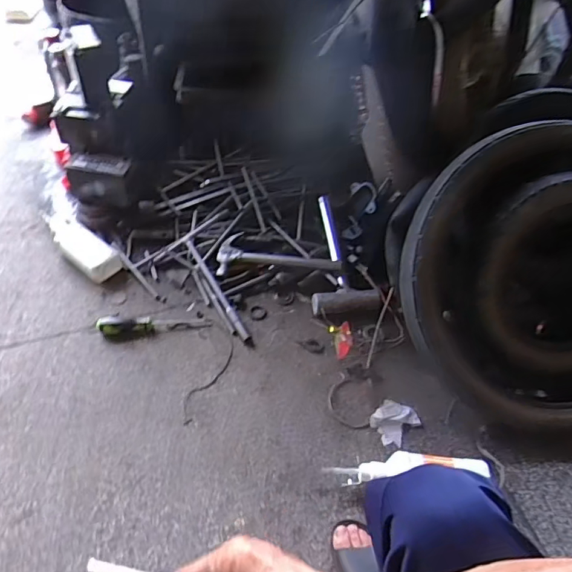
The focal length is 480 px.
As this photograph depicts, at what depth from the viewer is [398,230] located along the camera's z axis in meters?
0.99

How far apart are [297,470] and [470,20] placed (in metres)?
0.92

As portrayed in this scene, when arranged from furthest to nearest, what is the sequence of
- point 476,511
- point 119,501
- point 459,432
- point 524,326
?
point 524,326 > point 459,432 > point 119,501 > point 476,511

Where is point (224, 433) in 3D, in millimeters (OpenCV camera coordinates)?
(-115, 273, 888)

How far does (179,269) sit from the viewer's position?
1149mm

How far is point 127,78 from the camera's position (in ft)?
4.29

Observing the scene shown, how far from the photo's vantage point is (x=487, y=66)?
1151mm

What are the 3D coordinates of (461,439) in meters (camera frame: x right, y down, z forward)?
(0.335, 0.294, 0.918)

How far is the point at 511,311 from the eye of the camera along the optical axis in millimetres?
1142

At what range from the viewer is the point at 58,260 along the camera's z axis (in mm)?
1155

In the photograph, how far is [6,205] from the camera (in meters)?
1.27

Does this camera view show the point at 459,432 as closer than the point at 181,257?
Yes

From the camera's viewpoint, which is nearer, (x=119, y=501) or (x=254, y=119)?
(x=119, y=501)

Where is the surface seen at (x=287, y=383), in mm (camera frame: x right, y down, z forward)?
(3, 196, 969)

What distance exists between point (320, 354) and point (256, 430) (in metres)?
0.22

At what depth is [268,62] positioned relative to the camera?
1260 millimetres

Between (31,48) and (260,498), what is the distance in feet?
7.57

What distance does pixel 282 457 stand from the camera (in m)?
0.87

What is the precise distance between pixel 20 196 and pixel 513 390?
1308 millimetres

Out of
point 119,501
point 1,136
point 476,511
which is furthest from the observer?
point 1,136

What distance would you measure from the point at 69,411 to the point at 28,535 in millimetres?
211

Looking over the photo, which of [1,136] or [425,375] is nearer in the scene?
[425,375]

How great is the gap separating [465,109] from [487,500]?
871 millimetres
